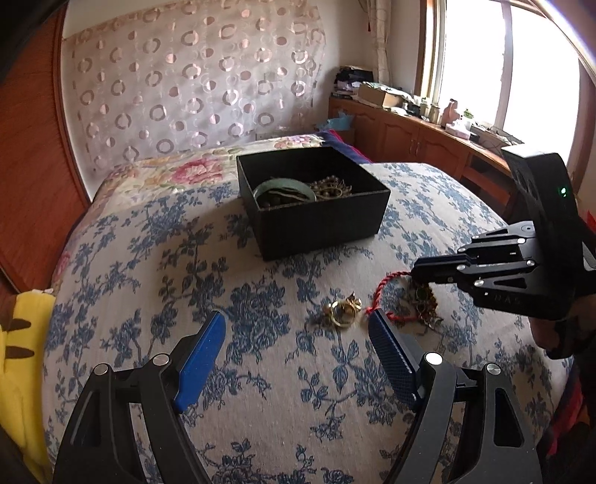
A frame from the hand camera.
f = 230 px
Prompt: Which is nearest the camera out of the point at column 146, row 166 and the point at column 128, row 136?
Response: point at column 146, row 166

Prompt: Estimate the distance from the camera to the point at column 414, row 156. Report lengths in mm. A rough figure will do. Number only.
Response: 1318

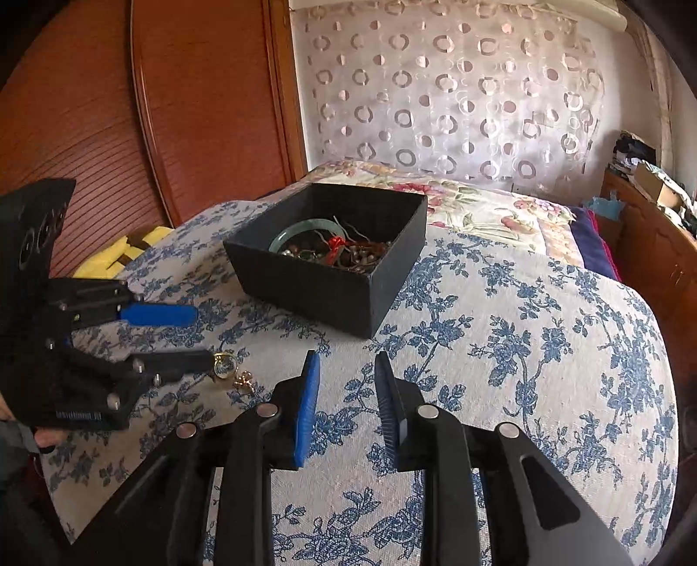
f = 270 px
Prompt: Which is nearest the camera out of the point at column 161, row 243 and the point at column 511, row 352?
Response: point at column 511, row 352

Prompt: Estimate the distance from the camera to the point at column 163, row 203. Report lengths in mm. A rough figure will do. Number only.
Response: 745

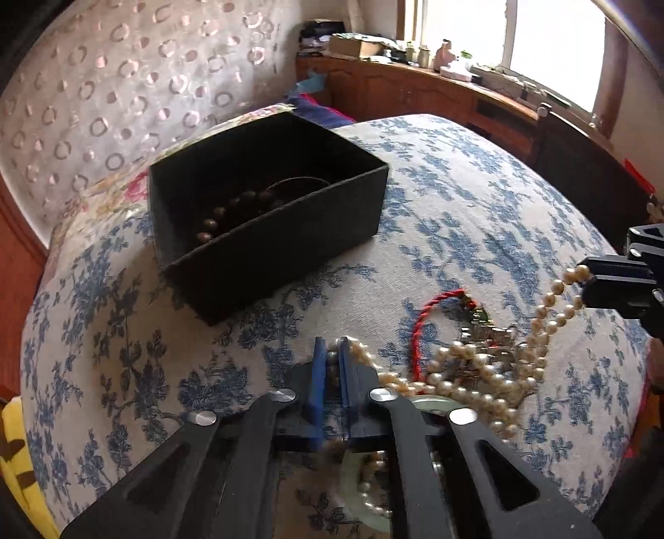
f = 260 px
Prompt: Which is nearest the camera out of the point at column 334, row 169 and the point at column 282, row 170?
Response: point at column 334, row 169

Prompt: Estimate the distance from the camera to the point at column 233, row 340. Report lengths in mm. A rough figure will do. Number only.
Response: 133

